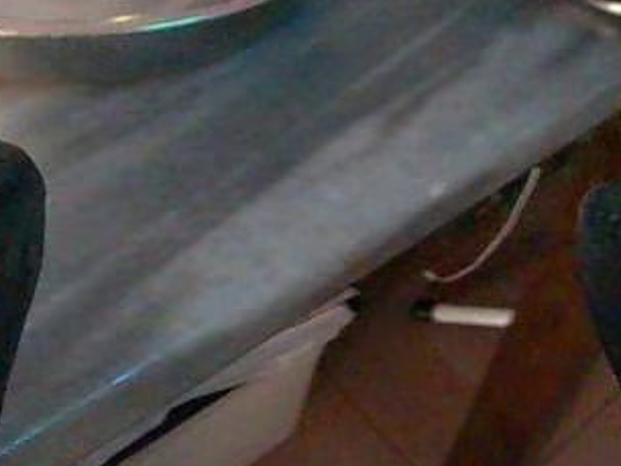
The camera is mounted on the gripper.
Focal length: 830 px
the camera and point (214,84) less than 10cm apart? (yes/no)
No
Find the depth of point (326,292).
18.2cm.
Which is more close to camera, point (516,361) or point (206,261)?
Point (206,261) is in front.
